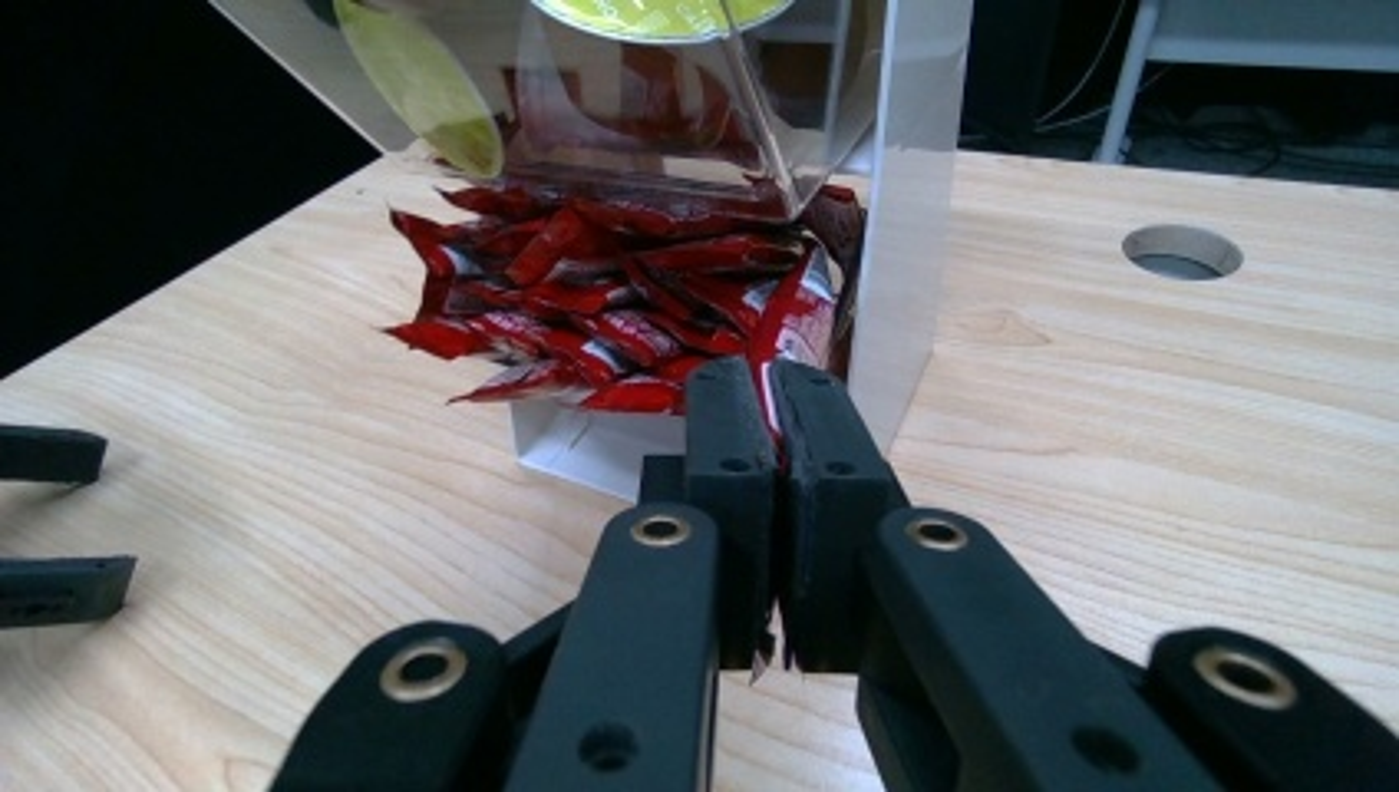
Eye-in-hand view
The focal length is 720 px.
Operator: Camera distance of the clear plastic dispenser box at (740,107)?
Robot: 12.8 cm
